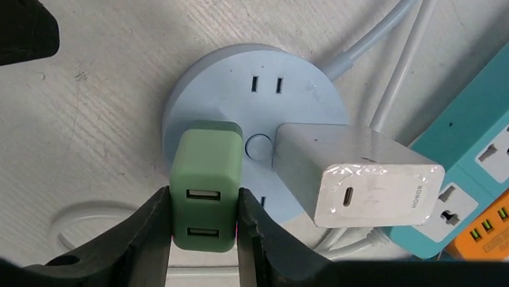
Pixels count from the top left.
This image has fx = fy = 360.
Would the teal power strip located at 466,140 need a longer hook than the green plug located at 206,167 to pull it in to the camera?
yes
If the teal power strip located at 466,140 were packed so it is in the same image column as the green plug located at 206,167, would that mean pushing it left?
yes
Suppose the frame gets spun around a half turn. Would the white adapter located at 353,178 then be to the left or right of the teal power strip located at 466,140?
right
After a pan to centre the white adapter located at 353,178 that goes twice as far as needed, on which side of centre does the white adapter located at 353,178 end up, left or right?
left
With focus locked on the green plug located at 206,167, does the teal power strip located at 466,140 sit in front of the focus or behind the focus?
behind the focus
